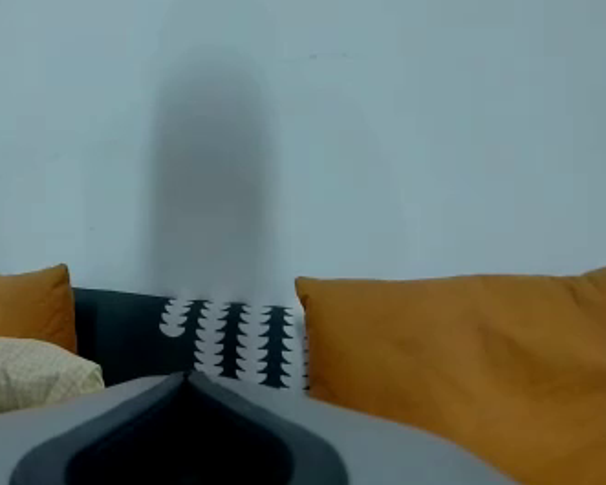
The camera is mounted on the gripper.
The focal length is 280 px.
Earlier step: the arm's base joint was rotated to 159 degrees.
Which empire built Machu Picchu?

The Inca Empire

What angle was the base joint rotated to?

159 degrees

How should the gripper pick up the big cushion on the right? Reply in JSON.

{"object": "big cushion on the right", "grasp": "pinch a corner or edge", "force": "gentle", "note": "soft and deformable, so lift slowly"}

Is the camera more than 7.1 cm away from the cloth at (26,374)? Write 1 for yes and 0 for no.

1

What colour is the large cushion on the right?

Orange

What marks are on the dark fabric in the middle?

White columns of scalloped, leaf-like shapes

